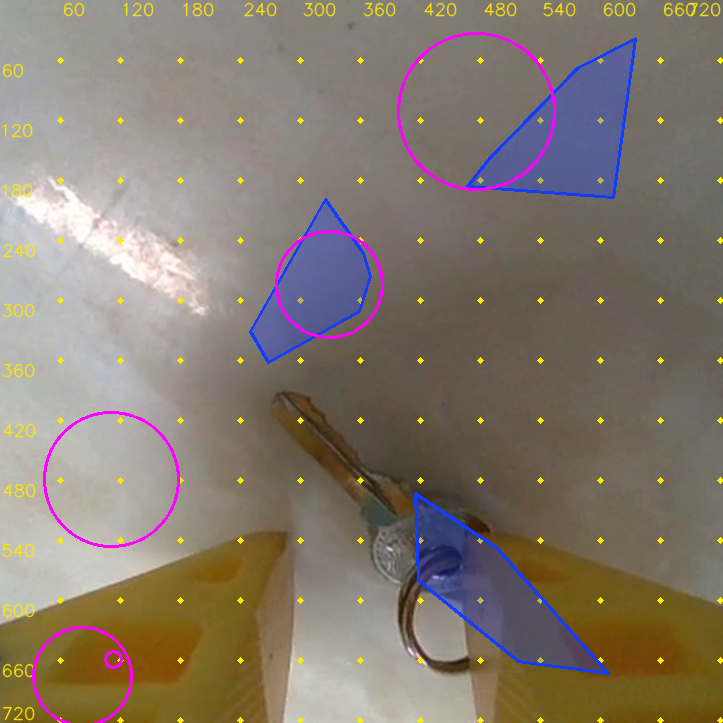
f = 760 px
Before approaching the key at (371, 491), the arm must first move 0.1 cm left and 1.1 cm up.
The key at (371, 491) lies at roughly 9.0 cm from the camera.
